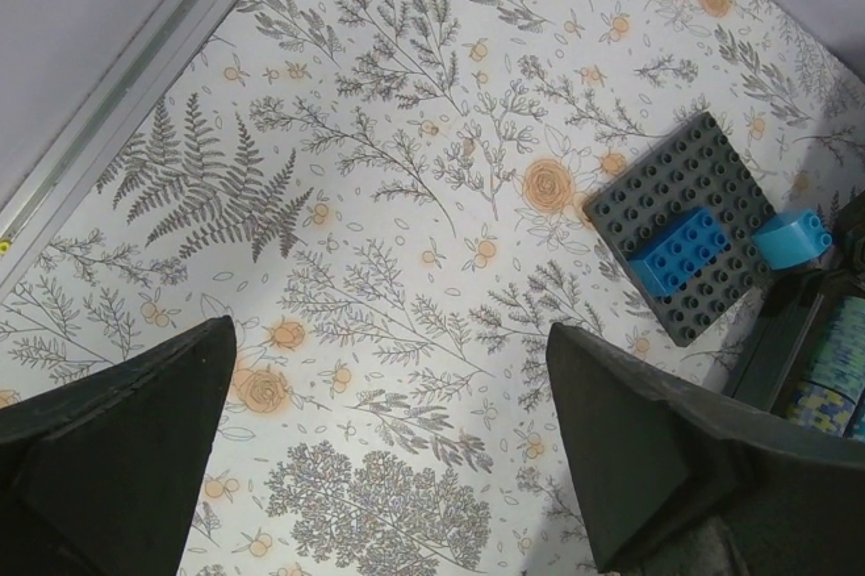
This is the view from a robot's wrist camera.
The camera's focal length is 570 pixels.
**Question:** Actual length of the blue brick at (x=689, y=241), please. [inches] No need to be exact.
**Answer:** I'd say 3 in.

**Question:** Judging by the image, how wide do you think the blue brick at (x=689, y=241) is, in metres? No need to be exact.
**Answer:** My estimate is 0.04 m.

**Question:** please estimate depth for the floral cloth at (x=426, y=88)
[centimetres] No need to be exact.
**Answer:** The depth is 39 cm.

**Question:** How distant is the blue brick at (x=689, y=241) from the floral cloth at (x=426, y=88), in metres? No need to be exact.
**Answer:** I get 0.21 m.

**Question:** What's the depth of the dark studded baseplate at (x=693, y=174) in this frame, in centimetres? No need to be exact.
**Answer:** Close to 42 cm.

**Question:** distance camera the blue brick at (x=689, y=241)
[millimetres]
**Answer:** It's about 391 mm away.

